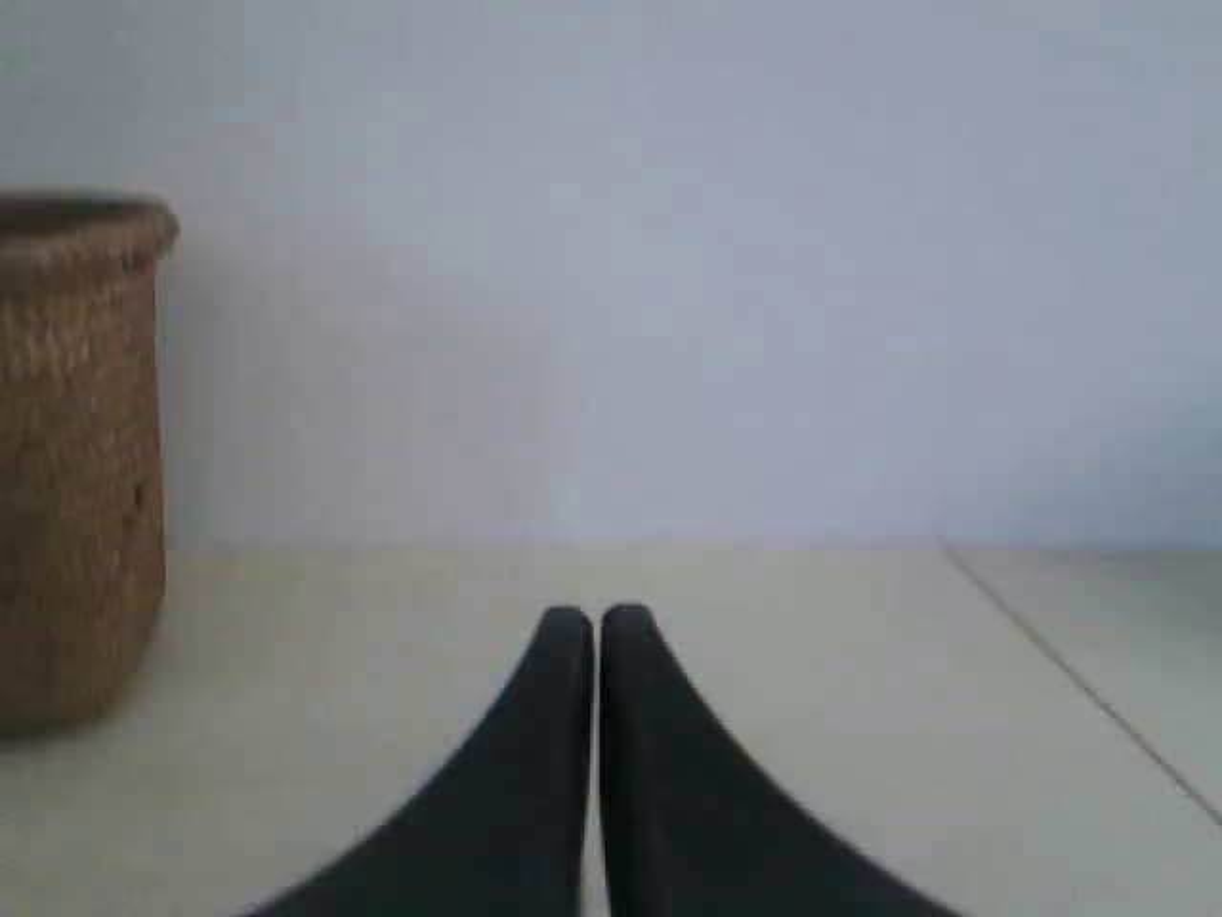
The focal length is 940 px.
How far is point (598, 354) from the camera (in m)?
0.659
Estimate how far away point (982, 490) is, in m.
0.730
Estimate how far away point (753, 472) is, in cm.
70.5
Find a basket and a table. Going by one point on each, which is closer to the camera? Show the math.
Basket: at (77, 461), depth ≈ 45.1 cm
Table: at (1068, 669), depth ≈ 57.3 cm
Compare the depths: 45.1 < 57.3
Answer: basket
